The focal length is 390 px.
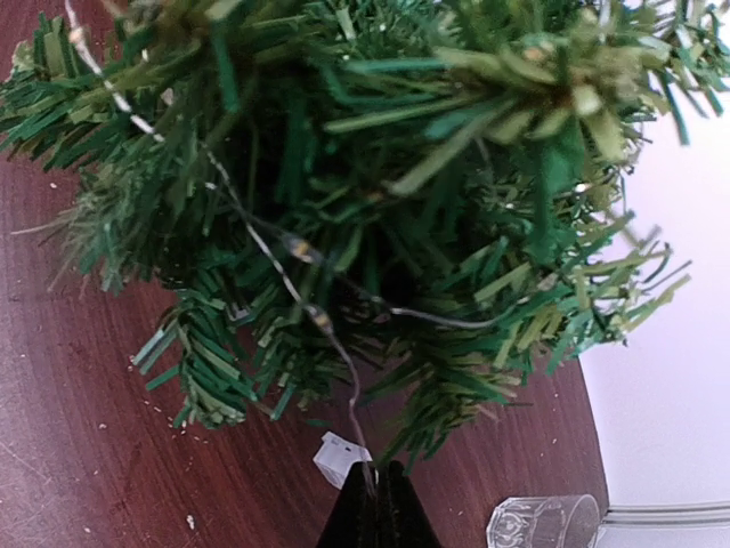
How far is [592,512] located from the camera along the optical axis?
28.4cm

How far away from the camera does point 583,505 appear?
0.285 metres

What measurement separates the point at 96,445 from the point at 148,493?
4.1cm

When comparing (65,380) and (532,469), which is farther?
(532,469)

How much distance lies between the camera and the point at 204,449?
0.202 m

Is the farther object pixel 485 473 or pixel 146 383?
pixel 485 473

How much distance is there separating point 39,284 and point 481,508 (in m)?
0.402

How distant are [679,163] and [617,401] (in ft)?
1.188

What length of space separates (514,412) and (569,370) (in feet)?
0.519

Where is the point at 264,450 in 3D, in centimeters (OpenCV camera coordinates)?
(-6.8, 11.4, 22.3)

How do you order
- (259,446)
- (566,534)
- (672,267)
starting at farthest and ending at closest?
(672,267) → (566,534) → (259,446)

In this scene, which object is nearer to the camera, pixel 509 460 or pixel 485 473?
pixel 485 473

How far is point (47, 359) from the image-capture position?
0.160 metres

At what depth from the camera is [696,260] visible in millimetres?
383

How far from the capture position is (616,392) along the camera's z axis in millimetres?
496

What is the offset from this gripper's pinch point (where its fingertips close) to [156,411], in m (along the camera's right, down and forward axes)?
(-0.126, 0.027, 0.100)

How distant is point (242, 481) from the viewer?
0.208 metres

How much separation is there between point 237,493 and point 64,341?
0.453ft

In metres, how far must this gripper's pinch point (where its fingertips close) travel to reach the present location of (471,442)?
0.278

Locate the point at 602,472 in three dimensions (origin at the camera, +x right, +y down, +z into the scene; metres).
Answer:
(0.372, 0.321, 0.485)

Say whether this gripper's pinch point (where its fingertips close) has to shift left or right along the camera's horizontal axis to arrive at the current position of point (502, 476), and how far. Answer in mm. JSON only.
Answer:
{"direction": "right", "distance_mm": 134}

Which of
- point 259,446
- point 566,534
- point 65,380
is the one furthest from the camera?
point 566,534

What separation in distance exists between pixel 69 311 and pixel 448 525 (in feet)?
1.104

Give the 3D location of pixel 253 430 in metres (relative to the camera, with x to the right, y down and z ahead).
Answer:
(-0.074, 0.101, 0.224)

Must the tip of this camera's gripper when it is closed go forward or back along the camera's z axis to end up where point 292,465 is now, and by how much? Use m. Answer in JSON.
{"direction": "forward", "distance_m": 0.139}

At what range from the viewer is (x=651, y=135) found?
1.299 ft

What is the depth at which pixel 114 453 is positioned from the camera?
169 mm
